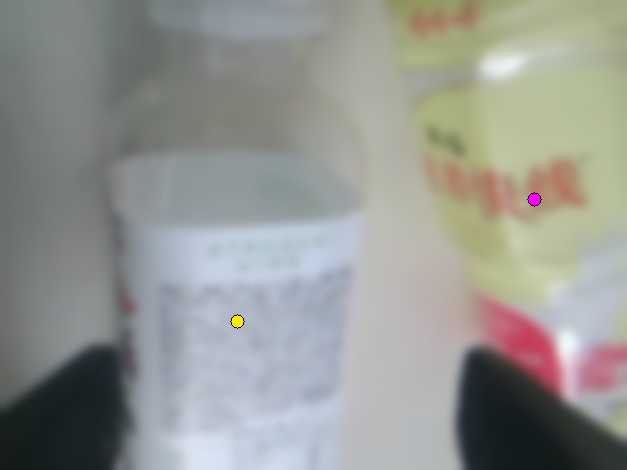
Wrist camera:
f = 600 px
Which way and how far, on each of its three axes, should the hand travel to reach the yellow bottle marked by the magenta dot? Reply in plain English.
About 6.6 centimetres to the right, 2.3 centimetres up and 4.8 centimetres forward.

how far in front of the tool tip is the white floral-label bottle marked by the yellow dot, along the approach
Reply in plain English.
Looks like 1.7 centimetres.

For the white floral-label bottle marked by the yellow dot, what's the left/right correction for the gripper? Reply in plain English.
Maybe 1.1 centimetres to the left.

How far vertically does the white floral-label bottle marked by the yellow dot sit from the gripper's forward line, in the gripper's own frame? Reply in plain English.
I'd say 0.4 centimetres up.

